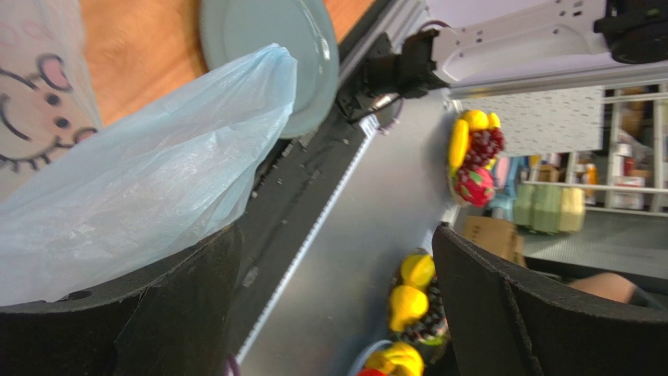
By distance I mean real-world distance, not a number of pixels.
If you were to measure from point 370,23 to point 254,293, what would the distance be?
0.493 metres

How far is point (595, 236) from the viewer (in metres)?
4.155

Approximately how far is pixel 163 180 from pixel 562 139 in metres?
2.924

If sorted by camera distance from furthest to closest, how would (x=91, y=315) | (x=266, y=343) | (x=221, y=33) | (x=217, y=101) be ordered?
(x=266, y=343) → (x=221, y=33) → (x=217, y=101) → (x=91, y=315)

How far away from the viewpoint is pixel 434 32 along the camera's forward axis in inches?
18.64

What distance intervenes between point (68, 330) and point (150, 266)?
0.043m

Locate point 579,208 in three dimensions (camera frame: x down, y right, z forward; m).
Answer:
(0.201, 2.794, 3.900)

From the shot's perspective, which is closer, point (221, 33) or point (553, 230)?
point (221, 33)

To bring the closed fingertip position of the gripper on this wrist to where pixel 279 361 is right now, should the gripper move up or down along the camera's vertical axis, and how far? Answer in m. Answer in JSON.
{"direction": "down", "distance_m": 0.221}

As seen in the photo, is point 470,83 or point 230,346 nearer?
point 230,346

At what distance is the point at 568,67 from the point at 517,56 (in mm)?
418

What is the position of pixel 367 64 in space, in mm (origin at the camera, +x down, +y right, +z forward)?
(-214, 49, 570)

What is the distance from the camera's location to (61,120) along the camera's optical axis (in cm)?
19.8

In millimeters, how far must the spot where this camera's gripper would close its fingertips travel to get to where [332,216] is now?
399

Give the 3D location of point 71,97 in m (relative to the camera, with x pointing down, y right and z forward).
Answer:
(-0.056, -0.160, 0.200)

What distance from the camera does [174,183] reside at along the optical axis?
0.389 feet

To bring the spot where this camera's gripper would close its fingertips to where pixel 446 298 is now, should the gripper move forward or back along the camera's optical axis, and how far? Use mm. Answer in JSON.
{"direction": "back", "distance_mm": 21}

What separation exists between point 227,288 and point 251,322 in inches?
13.23

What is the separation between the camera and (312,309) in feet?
1.718

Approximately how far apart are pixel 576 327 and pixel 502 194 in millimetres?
4527

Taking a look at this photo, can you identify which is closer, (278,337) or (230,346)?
(230,346)

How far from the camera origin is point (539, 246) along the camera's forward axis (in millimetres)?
4357

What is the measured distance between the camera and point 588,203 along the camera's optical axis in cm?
431.8

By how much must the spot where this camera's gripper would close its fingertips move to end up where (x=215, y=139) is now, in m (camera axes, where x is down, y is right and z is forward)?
(-0.038, -0.044, -0.026)

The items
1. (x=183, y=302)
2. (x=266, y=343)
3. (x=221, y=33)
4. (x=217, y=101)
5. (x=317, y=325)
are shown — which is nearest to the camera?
(x=183, y=302)

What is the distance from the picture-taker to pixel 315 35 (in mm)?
477

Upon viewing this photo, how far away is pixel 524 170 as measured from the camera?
442.7 cm
